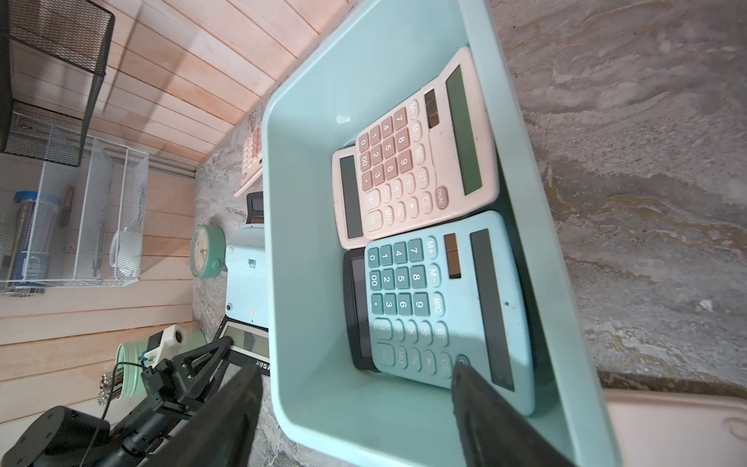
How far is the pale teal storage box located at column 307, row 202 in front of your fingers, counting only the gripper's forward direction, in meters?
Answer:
0.205
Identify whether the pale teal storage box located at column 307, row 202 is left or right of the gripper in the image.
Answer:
left
